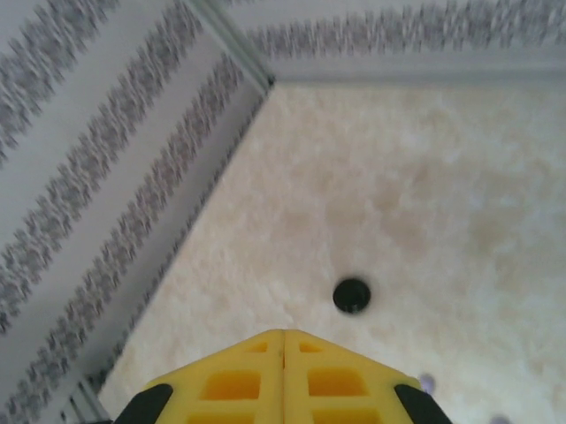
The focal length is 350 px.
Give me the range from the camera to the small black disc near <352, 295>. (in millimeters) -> 435
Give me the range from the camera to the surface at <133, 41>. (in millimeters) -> 589
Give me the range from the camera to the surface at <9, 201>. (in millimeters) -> 518
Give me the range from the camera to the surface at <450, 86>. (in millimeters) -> 512
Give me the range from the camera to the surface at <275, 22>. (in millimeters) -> 631
